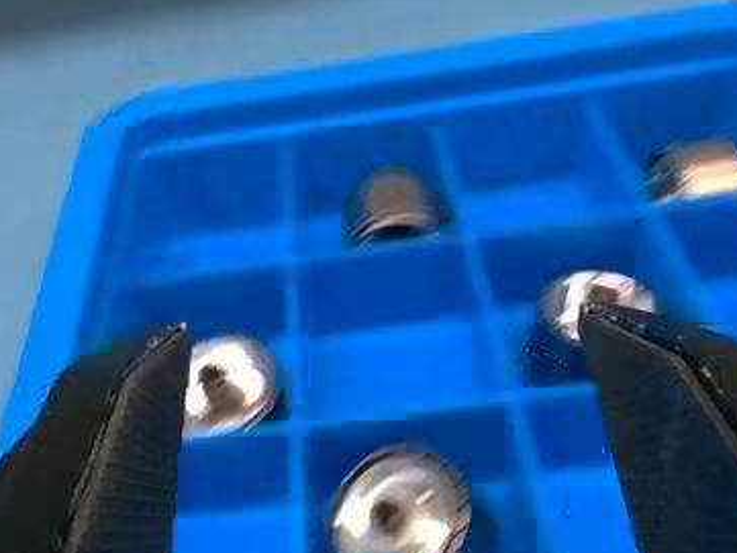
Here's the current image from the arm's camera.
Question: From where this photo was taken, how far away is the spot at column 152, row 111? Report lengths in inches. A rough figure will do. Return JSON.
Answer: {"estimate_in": 10}

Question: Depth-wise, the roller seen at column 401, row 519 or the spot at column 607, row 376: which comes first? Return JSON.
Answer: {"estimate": "spot at column 607, row 376"}

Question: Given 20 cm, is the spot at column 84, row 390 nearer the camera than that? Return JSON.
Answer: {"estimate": true}

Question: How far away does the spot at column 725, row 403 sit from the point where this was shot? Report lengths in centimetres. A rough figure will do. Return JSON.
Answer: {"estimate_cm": 8}

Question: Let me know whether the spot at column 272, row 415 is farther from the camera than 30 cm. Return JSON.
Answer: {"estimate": false}

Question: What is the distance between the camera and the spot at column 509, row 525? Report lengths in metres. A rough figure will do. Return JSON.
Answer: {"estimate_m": 0.20}

